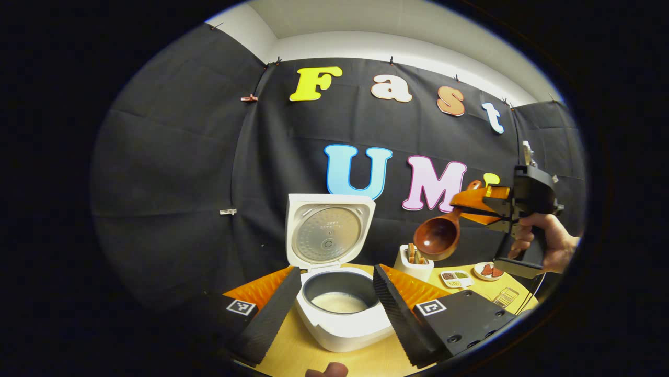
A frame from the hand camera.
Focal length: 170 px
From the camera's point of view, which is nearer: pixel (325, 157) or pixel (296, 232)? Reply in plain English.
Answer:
Pixel (296, 232) is nearer.
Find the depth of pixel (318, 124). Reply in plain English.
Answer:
816 millimetres, roughly.
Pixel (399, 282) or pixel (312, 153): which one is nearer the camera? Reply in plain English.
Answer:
Should be pixel (399, 282).
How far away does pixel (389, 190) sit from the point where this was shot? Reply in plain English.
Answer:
Pixel (389, 190) sits about 787 millimetres away.
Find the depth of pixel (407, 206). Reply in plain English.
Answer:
Looks like 776 millimetres.
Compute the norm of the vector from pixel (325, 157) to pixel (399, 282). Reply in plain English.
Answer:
roughly 773 millimetres
